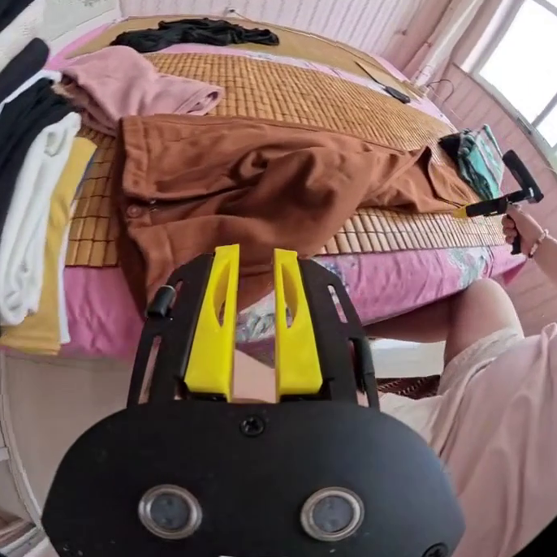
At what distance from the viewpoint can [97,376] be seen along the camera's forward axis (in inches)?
22.57

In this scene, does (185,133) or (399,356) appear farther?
(399,356)

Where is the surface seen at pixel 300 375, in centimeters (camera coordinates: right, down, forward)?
(0.7, 3.1, 7.0)

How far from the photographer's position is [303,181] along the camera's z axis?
1.009ft

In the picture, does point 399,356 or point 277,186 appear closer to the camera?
point 277,186

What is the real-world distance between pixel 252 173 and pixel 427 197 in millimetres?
448

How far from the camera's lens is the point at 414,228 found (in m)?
0.446

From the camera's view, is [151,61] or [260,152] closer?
[260,152]

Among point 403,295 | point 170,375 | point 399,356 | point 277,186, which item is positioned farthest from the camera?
point 399,356

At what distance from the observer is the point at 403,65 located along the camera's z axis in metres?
1.375

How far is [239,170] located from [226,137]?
92 mm

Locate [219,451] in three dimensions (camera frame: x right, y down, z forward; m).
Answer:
(-0.013, 0.042, 0.046)

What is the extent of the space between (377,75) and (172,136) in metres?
1.333

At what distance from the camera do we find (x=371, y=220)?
41.2cm

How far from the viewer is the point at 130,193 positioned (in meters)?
0.255

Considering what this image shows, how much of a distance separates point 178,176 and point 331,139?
0.378 metres

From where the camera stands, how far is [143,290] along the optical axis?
25.7cm

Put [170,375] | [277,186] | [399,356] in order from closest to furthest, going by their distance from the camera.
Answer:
1. [170,375]
2. [277,186]
3. [399,356]

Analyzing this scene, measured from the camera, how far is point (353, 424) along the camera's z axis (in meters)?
0.053

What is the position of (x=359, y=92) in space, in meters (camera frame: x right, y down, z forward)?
(0.349, -0.736, 0.698)

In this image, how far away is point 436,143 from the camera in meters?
0.730

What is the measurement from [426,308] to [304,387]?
26.22 inches

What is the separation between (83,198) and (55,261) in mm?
135
